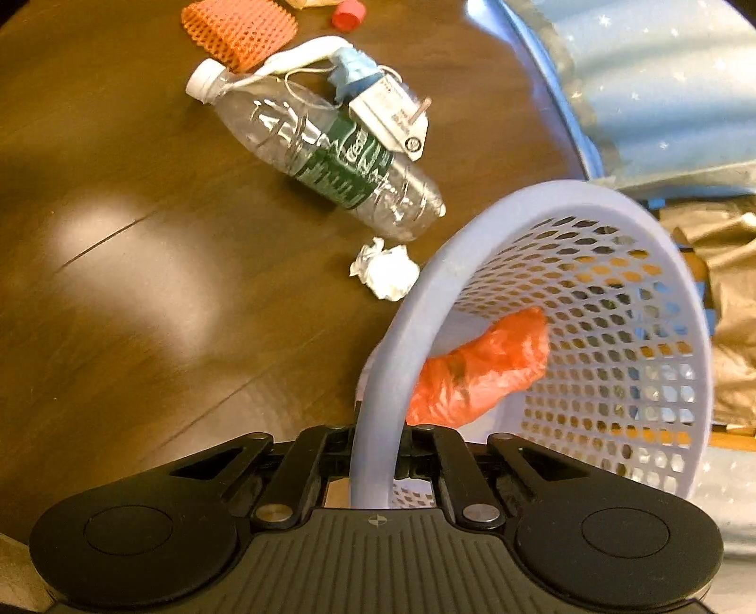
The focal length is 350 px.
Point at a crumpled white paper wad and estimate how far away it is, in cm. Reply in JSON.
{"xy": [385, 274], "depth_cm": 26.7}
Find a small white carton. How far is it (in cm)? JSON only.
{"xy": [392, 118], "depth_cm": 22.6}
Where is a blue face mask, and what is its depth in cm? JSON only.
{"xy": [351, 71], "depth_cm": 24.4}
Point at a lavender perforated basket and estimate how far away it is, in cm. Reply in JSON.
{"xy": [614, 330], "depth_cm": 18.8}
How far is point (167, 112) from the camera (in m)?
0.18
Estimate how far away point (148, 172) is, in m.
0.18
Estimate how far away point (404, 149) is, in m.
0.24
